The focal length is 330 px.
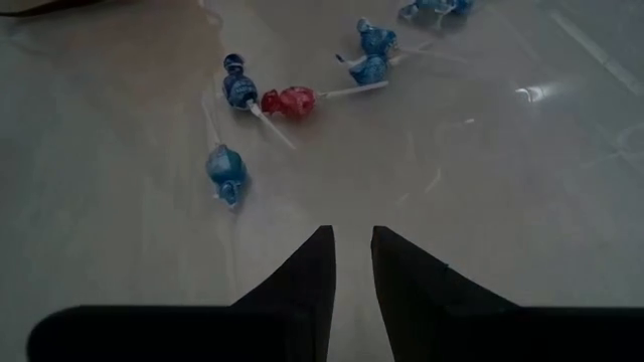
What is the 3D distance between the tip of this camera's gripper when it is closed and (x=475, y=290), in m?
0.049

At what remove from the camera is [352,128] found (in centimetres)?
20.5

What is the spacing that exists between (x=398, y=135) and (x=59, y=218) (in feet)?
0.647

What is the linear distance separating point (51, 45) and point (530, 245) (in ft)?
1.198

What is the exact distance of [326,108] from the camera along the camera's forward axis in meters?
0.214

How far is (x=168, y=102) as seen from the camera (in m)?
0.222

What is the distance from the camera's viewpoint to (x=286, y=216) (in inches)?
6.81

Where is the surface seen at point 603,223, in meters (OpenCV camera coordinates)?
(0.142, 0.021, 0.165)

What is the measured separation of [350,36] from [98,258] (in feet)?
0.734

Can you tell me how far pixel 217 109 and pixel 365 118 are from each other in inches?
3.85

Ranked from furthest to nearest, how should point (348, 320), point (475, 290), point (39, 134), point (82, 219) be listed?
point (39, 134) → point (82, 219) → point (348, 320) → point (475, 290)

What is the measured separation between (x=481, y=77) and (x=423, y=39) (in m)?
0.056

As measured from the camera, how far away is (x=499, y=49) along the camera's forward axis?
0.792ft

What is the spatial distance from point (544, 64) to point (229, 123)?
0.733ft

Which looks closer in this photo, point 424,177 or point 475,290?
point 475,290

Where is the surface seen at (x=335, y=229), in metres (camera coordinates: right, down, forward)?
(0.006, 0.024, 0.168)

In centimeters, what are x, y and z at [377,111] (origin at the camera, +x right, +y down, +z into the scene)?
(3.4, -4.7, 21.1)

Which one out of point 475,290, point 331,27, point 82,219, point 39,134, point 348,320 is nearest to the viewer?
point 475,290

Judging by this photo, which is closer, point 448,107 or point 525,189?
point 525,189

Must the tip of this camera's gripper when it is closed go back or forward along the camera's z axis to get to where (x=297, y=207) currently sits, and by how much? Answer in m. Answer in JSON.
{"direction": "forward", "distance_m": 0.067}

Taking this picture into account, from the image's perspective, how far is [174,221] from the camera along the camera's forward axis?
17.3cm

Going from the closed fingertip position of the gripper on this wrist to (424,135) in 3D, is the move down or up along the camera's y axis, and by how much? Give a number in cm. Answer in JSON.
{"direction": "up", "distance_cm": 4.8}

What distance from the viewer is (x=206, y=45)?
0.255 m

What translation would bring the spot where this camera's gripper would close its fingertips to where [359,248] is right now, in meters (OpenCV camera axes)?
(0.007, 0.014, 0.053)

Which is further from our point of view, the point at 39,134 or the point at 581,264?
the point at 39,134

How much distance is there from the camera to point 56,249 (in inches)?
6.57

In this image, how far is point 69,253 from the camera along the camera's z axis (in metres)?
0.165
